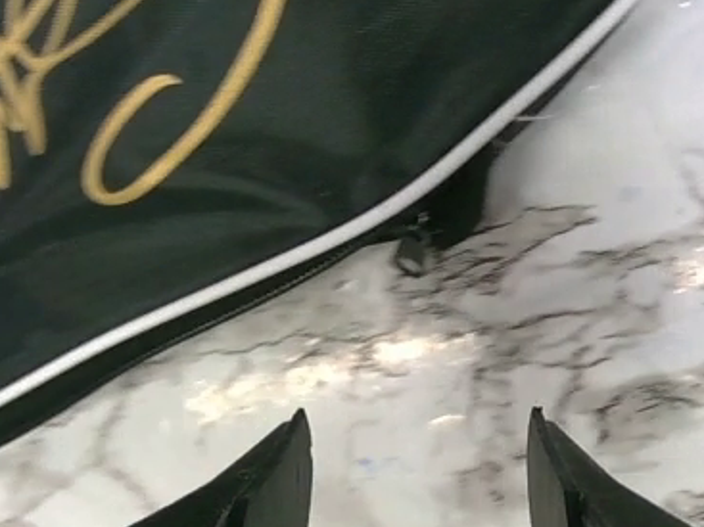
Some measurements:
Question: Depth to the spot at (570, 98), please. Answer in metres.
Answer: approx. 0.17 m

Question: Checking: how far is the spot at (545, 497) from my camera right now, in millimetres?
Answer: approx. 115 mm

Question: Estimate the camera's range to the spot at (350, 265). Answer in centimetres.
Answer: approx. 19 cm

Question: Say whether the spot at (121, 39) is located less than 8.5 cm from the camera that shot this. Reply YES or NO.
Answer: NO

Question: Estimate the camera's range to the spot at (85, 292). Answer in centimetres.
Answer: approx. 18 cm

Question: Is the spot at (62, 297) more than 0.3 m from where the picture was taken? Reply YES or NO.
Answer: NO

